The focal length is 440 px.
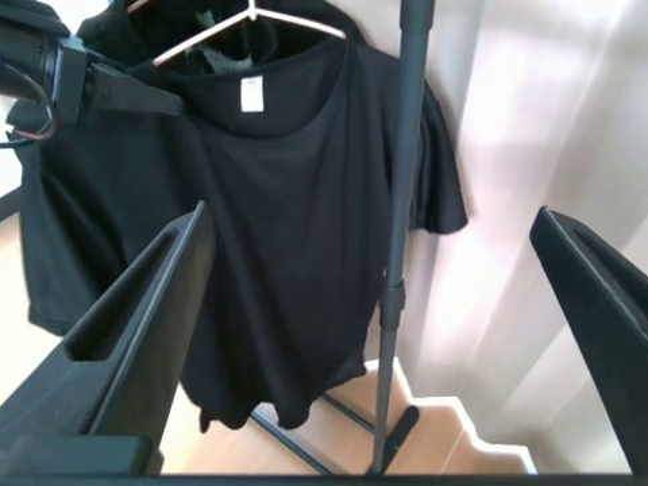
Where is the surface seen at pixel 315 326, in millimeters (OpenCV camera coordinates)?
(-13, 139, 729)

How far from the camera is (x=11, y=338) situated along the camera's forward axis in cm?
141.5

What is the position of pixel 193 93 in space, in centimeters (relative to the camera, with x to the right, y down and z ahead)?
(-13.3, -15.3, 45.2)

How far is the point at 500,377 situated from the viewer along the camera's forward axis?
3.158ft

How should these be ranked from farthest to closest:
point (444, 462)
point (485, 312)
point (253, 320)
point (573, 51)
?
point (444, 462), point (485, 312), point (253, 320), point (573, 51)

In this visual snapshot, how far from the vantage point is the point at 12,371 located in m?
1.335

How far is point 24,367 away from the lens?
52.98 inches

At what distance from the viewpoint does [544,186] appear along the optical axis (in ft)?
2.029

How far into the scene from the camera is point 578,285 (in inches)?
5.05

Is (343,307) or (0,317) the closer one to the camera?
(343,307)

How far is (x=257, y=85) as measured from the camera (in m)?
0.463

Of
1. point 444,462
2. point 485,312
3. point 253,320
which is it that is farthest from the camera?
point 444,462

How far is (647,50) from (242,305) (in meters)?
0.577

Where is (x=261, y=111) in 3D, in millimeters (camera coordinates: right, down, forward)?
(-68, -145, 482)

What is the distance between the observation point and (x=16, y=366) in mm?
1349

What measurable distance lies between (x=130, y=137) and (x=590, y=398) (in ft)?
2.961

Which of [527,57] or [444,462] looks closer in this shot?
[527,57]

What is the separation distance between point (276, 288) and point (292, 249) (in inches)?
2.88

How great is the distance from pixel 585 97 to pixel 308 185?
1.169ft

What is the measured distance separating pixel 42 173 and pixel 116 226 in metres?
0.090

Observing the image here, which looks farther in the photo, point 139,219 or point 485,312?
point 485,312

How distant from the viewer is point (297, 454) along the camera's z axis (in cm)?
114.0

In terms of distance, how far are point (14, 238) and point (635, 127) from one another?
6.545ft
